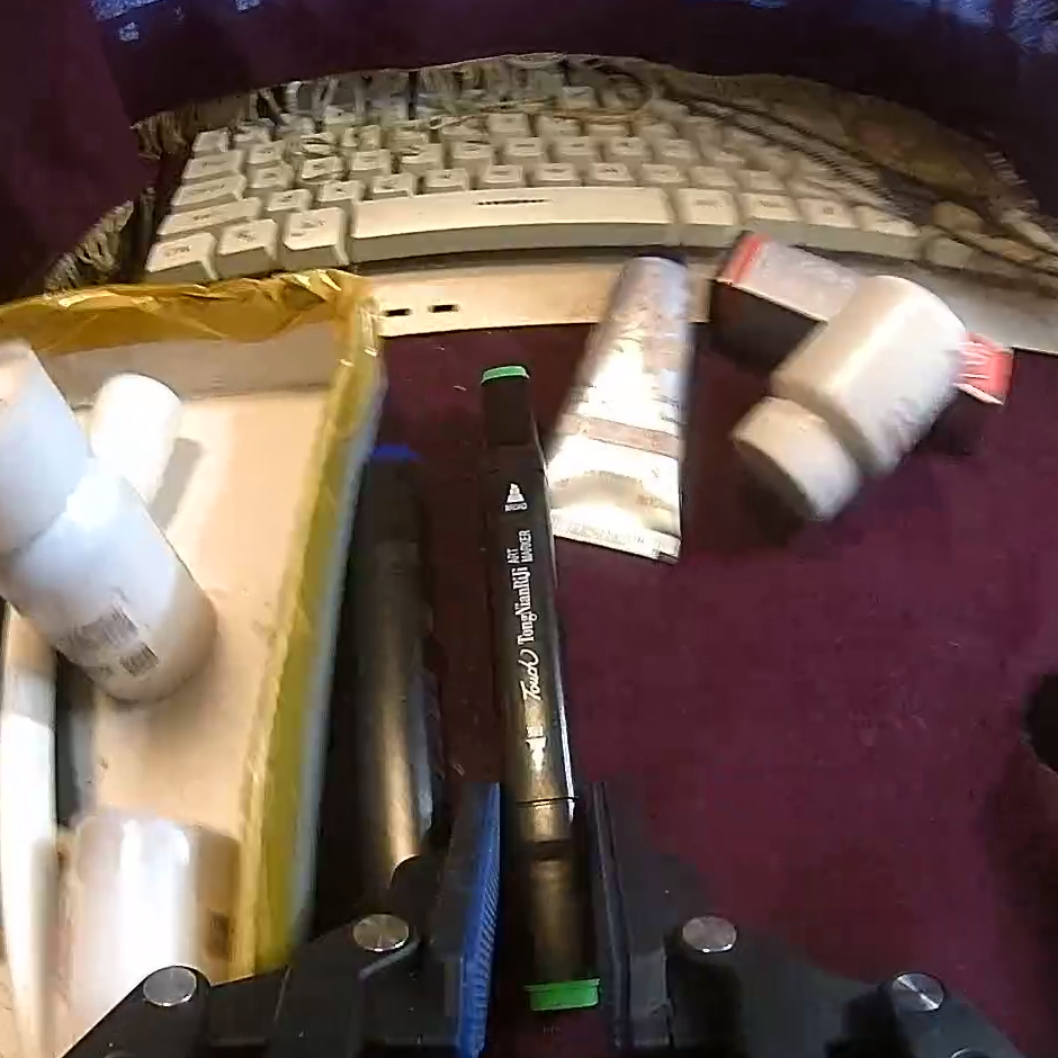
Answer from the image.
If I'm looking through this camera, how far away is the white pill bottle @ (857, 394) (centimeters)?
It's roughly 13.8cm from the lens.
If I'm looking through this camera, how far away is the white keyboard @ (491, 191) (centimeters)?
It's roughly 19.7cm from the lens.
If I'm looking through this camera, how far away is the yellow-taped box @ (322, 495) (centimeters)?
It's roughly 12.2cm from the lens.
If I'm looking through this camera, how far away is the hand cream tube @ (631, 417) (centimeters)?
It's roughly 16.8cm from the lens.
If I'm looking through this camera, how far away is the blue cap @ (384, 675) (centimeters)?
It's roughly 13.1cm from the lens.
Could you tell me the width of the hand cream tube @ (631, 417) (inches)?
Just about 1.2in.
